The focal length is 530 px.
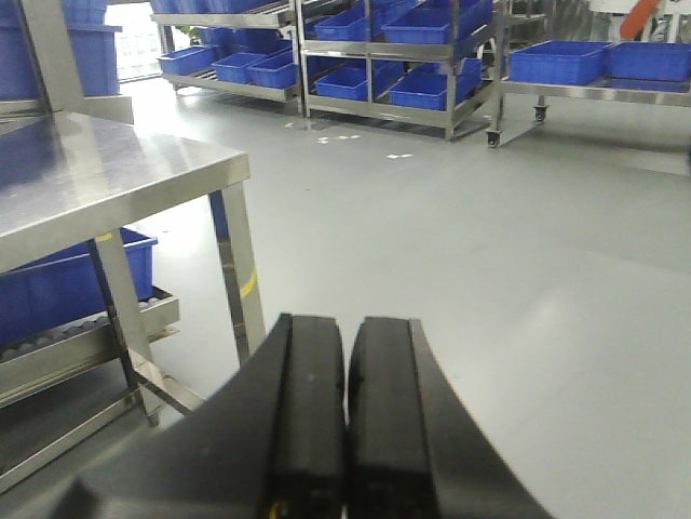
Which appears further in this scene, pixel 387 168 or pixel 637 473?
pixel 387 168

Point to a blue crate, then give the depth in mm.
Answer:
(65,285), 1284 mm

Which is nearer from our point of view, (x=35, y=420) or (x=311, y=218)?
(x=35, y=420)

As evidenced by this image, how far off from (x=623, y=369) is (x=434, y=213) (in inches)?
42.93

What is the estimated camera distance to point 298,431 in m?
0.082

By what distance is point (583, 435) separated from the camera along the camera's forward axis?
47.61 inches

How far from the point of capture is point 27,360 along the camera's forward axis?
1.215 metres

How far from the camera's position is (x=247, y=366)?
0.097 m

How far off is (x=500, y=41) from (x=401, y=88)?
77.1cm

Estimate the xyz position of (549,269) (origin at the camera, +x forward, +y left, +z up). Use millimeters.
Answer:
(1852, -750, -113)

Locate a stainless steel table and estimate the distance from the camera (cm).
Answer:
(120,174), 69.3 cm

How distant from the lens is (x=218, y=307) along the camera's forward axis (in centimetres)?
178.3

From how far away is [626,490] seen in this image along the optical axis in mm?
1078

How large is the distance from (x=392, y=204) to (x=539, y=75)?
119.9 cm

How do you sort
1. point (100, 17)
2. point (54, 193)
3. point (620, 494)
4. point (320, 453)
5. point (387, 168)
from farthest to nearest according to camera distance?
point (387, 168) > point (100, 17) > point (620, 494) > point (54, 193) > point (320, 453)

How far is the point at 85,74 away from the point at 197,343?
0.819 meters

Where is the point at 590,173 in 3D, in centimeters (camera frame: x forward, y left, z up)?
(262.8, -126.3, 31.2)

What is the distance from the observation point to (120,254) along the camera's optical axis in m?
1.193

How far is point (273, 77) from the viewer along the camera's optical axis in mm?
4043
